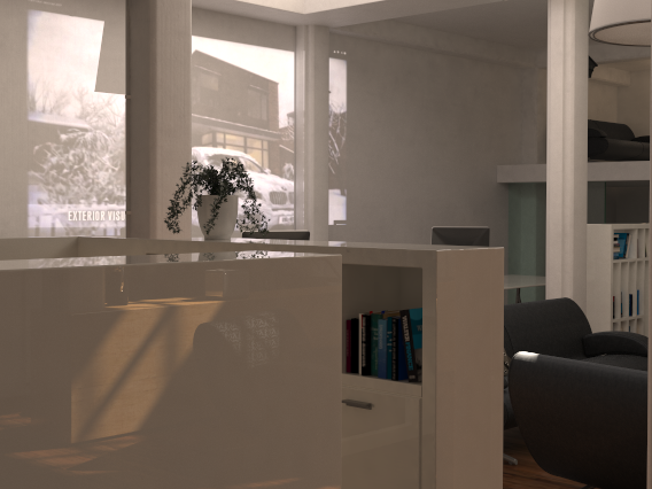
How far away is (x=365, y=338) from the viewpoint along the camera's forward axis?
5.07 meters

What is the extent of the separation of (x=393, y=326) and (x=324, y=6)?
10.6 m

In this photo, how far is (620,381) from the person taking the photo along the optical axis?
6.04 m

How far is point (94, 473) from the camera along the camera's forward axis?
3.47m

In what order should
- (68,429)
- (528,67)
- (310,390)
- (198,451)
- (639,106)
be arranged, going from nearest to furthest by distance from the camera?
(68,429) < (198,451) < (310,390) < (528,67) < (639,106)

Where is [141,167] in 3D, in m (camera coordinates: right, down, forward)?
(-1.49, -0.63, 8.41)

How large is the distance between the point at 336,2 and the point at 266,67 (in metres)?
1.81

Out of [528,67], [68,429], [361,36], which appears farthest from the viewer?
[528,67]

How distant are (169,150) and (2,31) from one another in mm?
5540

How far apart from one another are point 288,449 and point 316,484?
0.23 meters

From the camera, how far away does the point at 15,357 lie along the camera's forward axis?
3.26m

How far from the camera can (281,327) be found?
404cm

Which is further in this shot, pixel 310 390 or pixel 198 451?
pixel 310 390

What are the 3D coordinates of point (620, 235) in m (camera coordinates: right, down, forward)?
(4.07, -0.12, 13.83)

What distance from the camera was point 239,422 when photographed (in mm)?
3902

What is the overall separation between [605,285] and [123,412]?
10.8 m

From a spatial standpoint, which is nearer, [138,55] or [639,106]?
[138,55]

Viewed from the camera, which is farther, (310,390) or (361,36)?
(361,36)

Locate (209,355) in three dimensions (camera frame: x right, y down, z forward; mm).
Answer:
(-425, 406, 3793)

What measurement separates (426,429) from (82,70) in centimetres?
1011

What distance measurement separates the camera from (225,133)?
1536 centimetres

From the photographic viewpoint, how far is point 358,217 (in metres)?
17.4

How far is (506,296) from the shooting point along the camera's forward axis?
20583 mm
